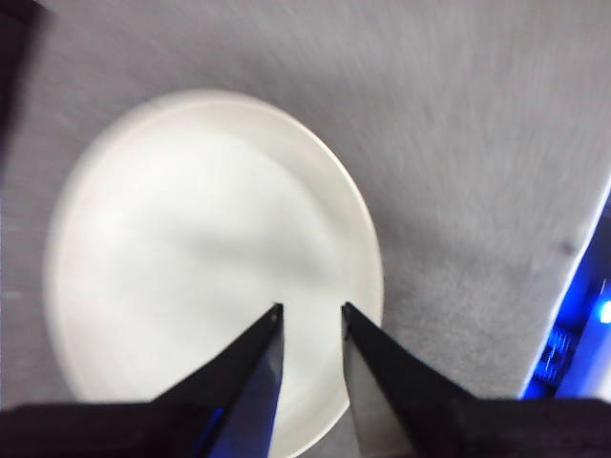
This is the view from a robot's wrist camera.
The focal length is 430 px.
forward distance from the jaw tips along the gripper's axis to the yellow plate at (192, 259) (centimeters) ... 12.2
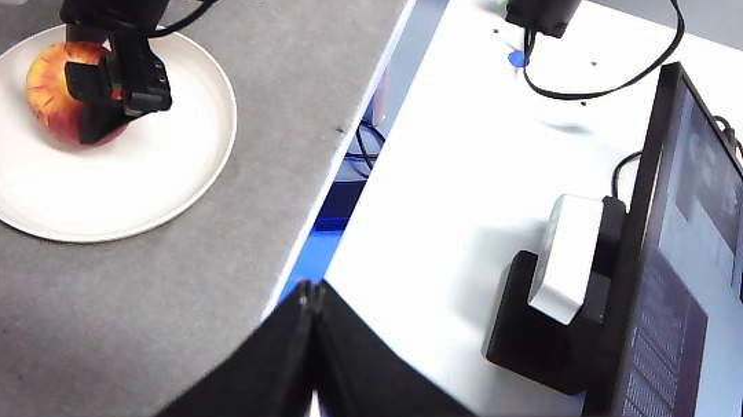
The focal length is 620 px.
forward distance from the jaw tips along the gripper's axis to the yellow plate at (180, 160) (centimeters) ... 33.5
